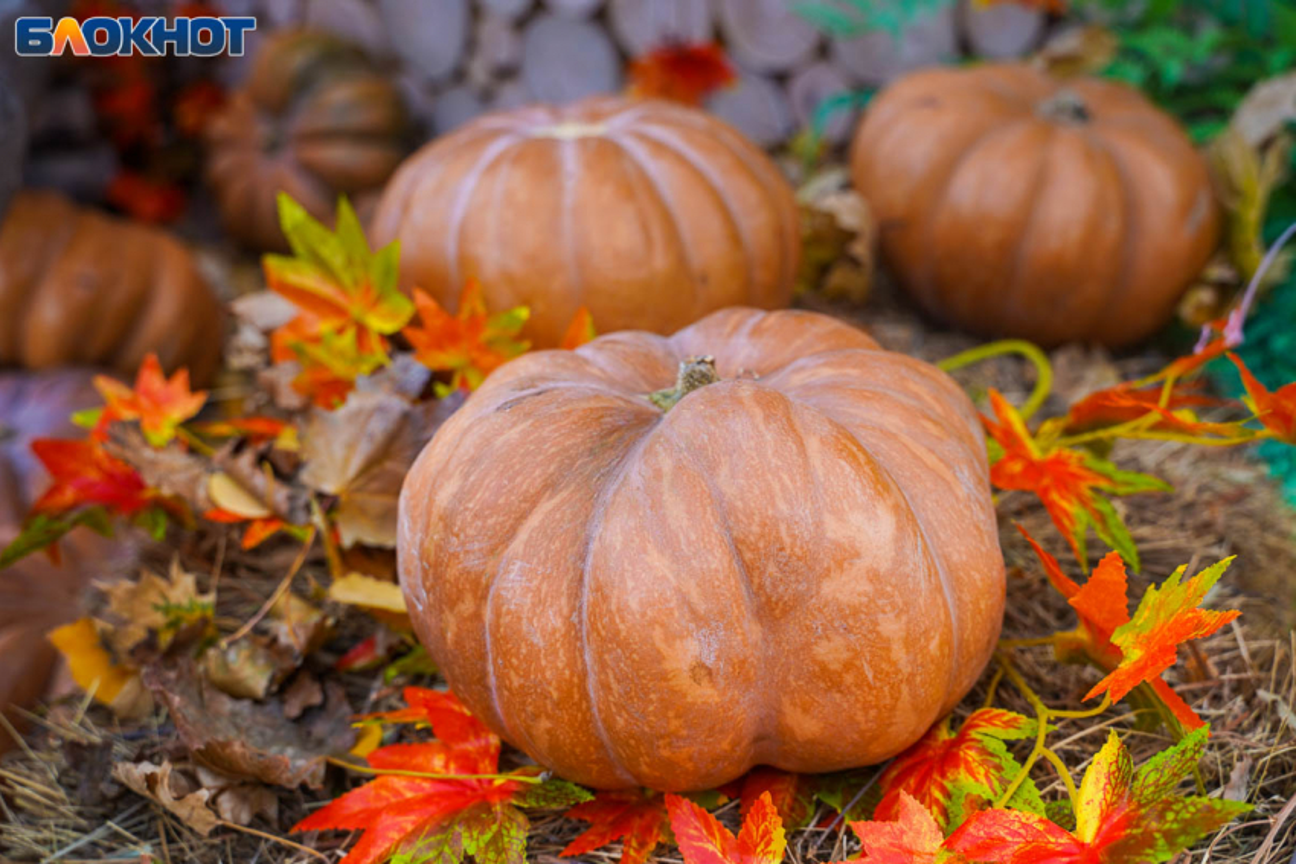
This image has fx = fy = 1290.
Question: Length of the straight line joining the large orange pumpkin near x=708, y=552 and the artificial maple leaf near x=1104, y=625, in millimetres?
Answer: 224 mm.

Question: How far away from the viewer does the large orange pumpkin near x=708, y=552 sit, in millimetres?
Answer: 694 mm.

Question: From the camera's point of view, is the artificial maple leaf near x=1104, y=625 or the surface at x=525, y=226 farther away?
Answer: The surface at x=525, y=226.

